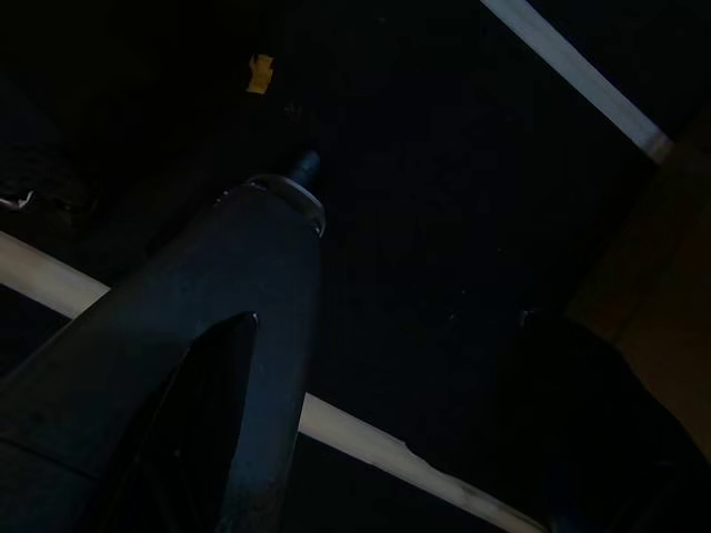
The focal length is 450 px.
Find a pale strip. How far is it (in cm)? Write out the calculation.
Pixel: (611, 108)
Edge pixels: (569, 83), (588, 62)
Span in pixels = sqrt((588 - 569)^2 + (83 - 62)^2) = 28 px
Real span ≈ 3.8 cm
Depth = focal length * real span / span in pixels = 450 * 3.8 / 28 = 61.1 cm
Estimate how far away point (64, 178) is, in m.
0.522
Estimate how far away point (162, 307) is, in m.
0.120
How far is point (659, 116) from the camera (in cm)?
59.8
